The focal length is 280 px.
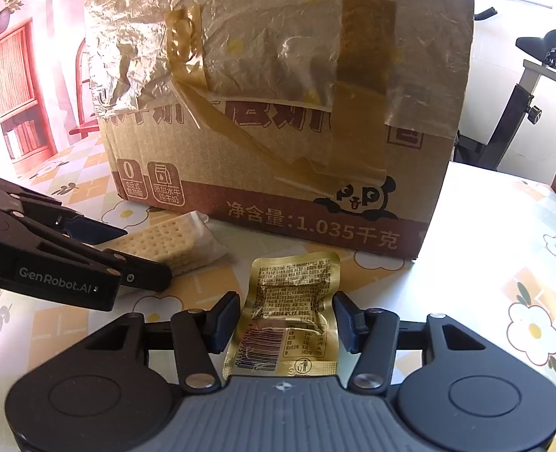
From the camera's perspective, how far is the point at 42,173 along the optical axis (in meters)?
0.363

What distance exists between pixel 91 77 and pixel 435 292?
32.4 cm

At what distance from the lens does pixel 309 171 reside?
178mm

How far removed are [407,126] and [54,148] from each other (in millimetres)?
1011

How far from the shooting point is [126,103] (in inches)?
7.47

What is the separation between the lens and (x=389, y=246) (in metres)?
0.189

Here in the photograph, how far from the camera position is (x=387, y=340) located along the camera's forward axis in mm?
73

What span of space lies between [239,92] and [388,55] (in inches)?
3.54

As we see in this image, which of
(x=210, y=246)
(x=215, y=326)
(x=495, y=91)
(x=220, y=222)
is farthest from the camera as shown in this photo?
(x=495, y=91)

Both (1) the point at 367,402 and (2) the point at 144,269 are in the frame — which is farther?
(2) the point at 144,269

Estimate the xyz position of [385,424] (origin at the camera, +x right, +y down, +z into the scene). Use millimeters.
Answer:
(20, 37, 41)

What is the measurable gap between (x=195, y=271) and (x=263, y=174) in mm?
82

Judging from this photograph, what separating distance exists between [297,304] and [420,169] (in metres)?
0.105

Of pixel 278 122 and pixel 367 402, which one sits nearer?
pixel 367 402

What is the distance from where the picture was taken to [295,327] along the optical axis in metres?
0.129

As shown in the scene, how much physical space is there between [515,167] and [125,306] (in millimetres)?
1235

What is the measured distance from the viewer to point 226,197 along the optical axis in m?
0.215

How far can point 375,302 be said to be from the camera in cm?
16.7

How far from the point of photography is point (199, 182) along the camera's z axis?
8.49 inches

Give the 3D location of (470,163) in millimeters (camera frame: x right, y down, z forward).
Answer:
(649, -212, 789)

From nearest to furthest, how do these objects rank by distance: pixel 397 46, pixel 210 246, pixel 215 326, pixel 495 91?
pixel 215 326 → pixel 397 46 → pixel 210 246 → pixel 495 91

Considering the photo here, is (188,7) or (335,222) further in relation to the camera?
(335,222)

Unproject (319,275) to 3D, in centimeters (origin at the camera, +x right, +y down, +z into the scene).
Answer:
(2.2, 2.6, 15.1)
